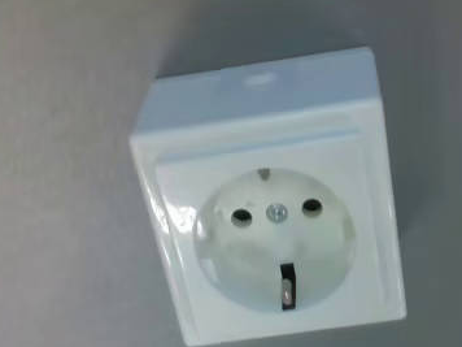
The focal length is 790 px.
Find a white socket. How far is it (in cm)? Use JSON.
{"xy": [261, 159], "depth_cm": 18.2}
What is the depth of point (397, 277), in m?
0.199
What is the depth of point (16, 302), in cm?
26.0
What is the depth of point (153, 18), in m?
0.218
